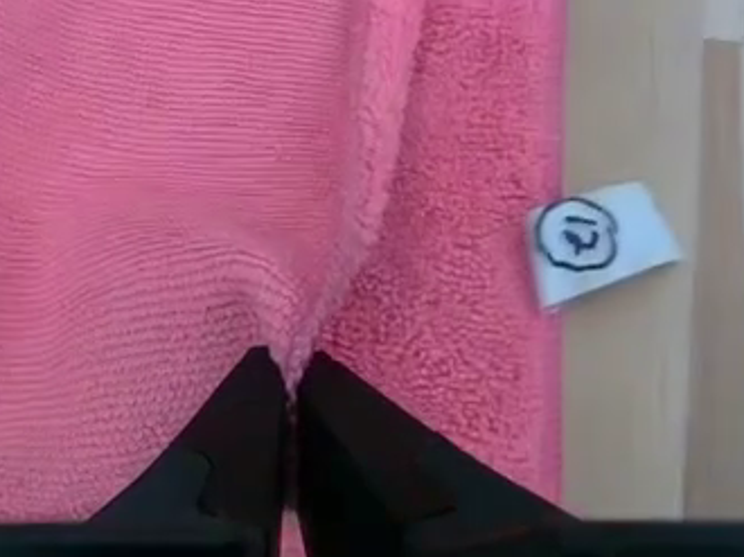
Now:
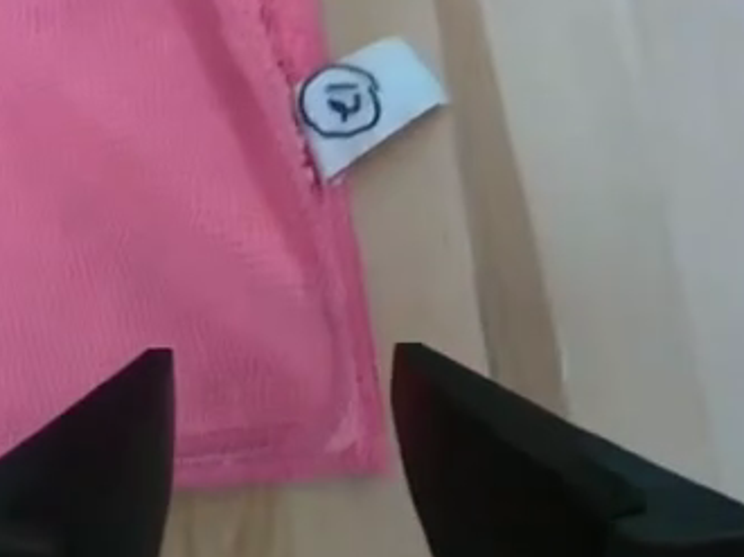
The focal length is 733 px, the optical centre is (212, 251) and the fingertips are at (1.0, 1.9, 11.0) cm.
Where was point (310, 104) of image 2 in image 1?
[546, 231]
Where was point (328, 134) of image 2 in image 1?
[557, 263]
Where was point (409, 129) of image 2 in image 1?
[641, 278]
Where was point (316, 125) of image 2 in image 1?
[548, 252]
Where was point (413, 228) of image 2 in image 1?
[625, 374]
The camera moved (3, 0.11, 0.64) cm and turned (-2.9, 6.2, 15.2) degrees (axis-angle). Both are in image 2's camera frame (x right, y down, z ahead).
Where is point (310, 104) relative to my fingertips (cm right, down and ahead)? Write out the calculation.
In image 1: (546, 231)
Lens distortion: small
Without the rotation = (546, 231) rotated by (2.9, -6.2, -15.2) degrees = (436, 122)
Parallax in x = 436 − 310 = 126 px
Pixels from centre = 436 − 212 = 224 px
Depth = (focal length × move right − pixels from centre × move ahead) / parallax = (733 × 3 − 224 × 0.64) / 126 = (2199 − 143.36) / 126 = 2055.64 / 126 = 16.3 cm
Right of the camera = (x − centre x) × depth / focal length = (310 − 212) × 16.3 / 733 = 2.2 cm
Down from the camera = (y − centre y) × depth / focal length = (104 − 251) × 16.3 / 733 = -3.3 cm
From the fingertips = (right, down, depth) − fingertips = (2.2, -3.3, 16.3) − (1.0, 1.9, 11.0) = (1.2, -5.2, 5.3) cm
Between the fingers? no
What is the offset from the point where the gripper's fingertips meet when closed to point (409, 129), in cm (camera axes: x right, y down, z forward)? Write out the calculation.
In image 1: (641, 278)
Lens distortion: small
Without the rotation = (641, 278) rotated by (2.9, -6.2, -15.2) degrees = (530, 143)
Parallax in x = 530 − 409 = 121 px
Pixels from centre = 530 − 212 = 318 px
Depth = (focal length × move right − pixels from centre × move ahead) / parallax = (733 × 3 − 318 × 0.64) / 121 = (2199 − 203.52) / 121 = 1995.48 / 121 = 16.5 cm
Right of the camera = (x − centre x) × depth / focal length = (409 − 212) × 16.5 / 733 = 4.4 cm
Down from the camera = (y − centre y) × depth / focal length = (129 − 251) × 16.5 / 733 = -2.7 cm
From the fingertips = (right, down, depth) − fingertips = (4.4, -2.7, 16.5) − (1.0, 1.9, 11.0) = (3.4, -4.6, 5.5) cm
Between the fingers? no
